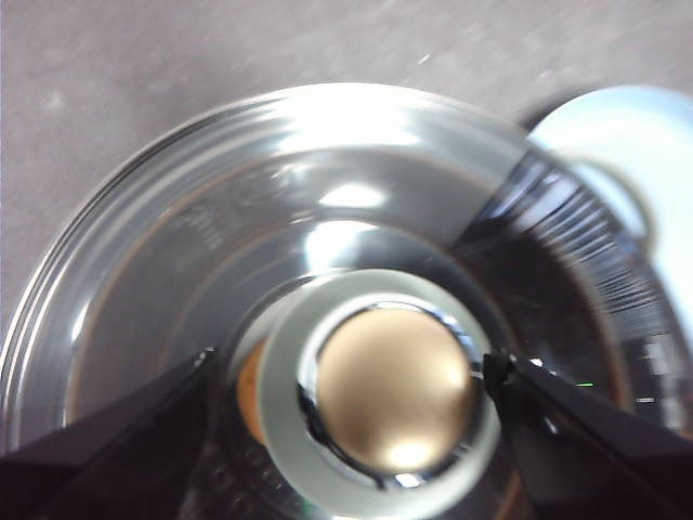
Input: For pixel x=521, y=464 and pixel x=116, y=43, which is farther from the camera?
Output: Pixel x=116, y=43.
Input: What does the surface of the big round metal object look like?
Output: It is smooth and shiny, with bright glare and reflections.
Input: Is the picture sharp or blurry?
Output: Somewhat blurry
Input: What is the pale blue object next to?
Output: The big round metal object
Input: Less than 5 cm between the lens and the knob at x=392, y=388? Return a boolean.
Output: False
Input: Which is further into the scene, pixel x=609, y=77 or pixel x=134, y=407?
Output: Pixel x=609, y=77.
